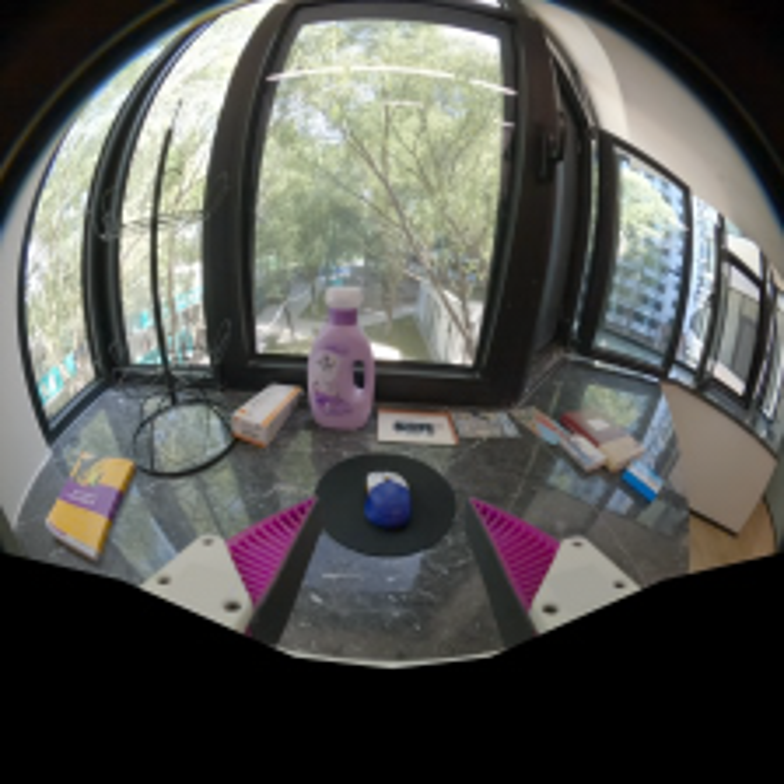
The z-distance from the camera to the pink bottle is 21 inches.
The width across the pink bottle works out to 5 inches.
